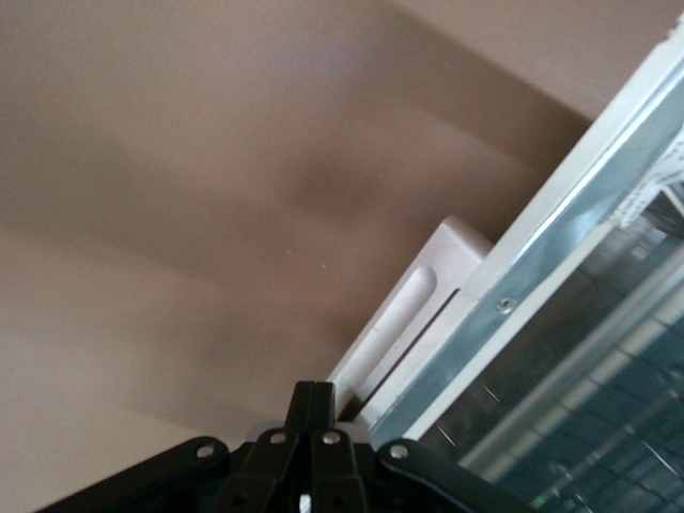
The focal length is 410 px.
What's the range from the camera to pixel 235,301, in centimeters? 26.0
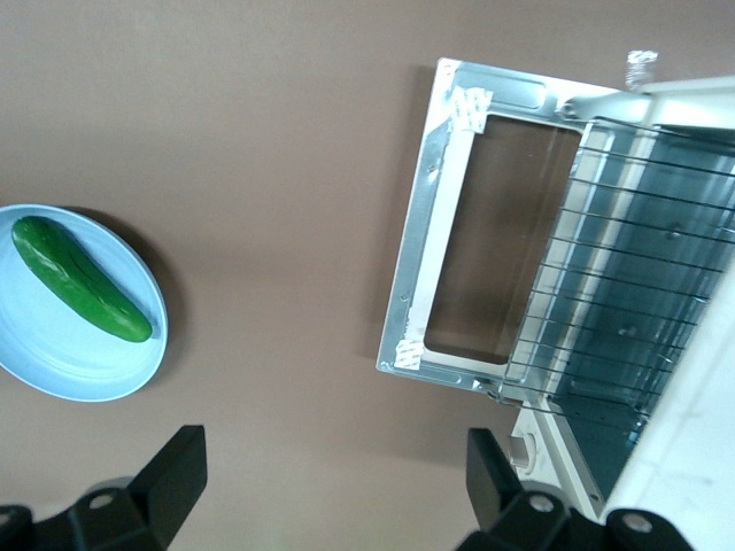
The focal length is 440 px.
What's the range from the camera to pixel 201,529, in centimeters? 60.4
